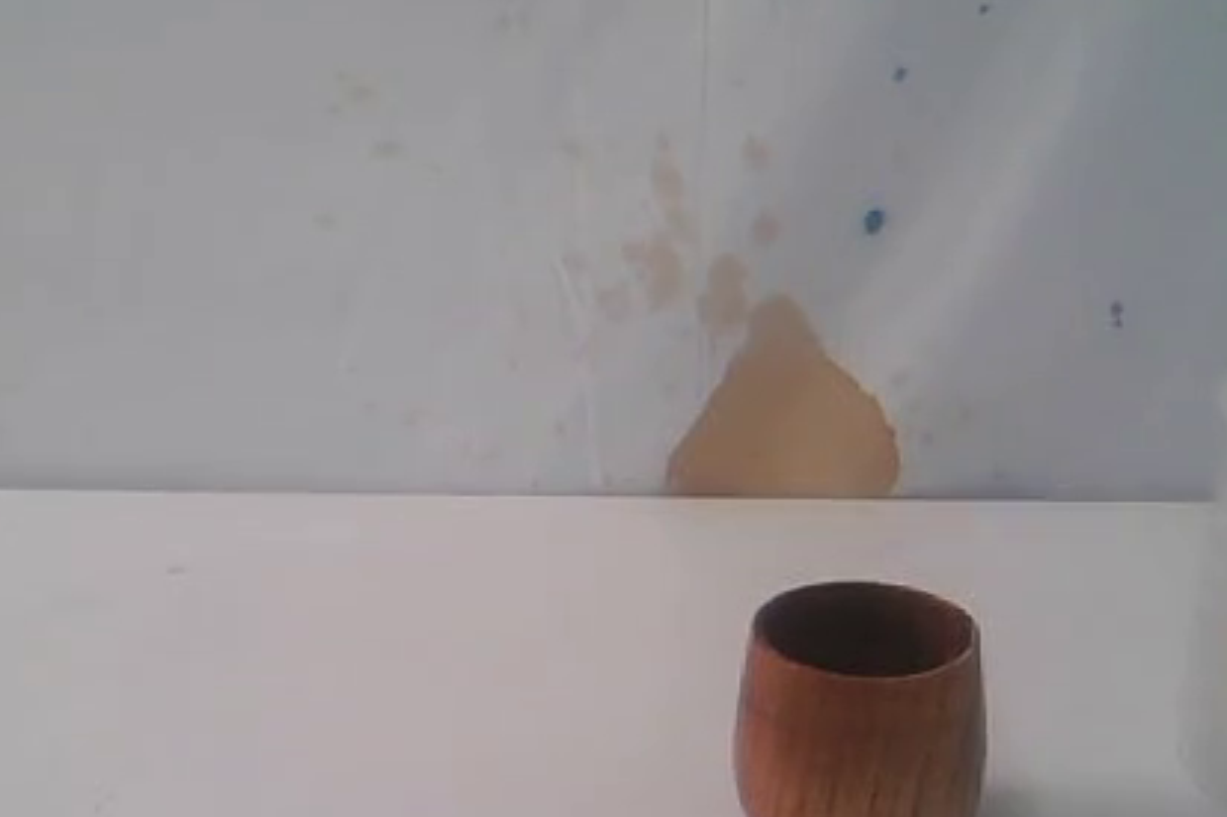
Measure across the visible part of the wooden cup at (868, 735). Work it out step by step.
True span ≈ 7.2 cm
Edges: (738, 735), (984, 735)
Apparent span = 984 - 738 = 246 px
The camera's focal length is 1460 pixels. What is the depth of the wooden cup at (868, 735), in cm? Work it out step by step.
Depth = focal length * true span / apparent span = 1460 * 7.2 / 246 = 42.7 cm
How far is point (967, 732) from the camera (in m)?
0.427
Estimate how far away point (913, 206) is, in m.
0.662
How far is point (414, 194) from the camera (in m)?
0.683
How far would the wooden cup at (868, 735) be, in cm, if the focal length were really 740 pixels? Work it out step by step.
Depth = focal length * true span / apparent span = 740 * 7.2 / 246 = 21.7 cm
